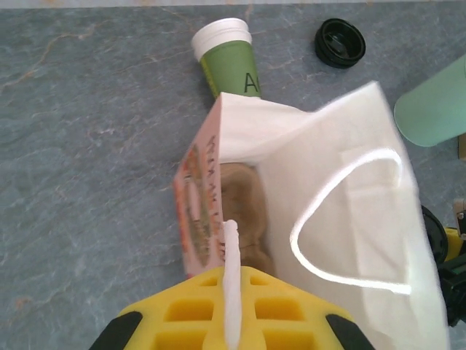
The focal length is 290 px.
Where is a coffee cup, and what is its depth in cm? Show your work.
Position in the image: (227, 63)
Endpoints: (200, 64), (254, 55)
Apparent size = √((254 − 200)² + (64 − 55)²) = 55 px
Physical size ≈ 7.8 cm
Distance from the camera = focal length × physical size / apparent size = 290 × 7.8 / 55 = 41.1 cm
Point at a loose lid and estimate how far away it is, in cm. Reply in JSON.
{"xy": [339, 42], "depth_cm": 51.1}
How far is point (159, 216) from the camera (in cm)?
40.5
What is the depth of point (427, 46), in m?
0.560
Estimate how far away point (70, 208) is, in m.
0.388
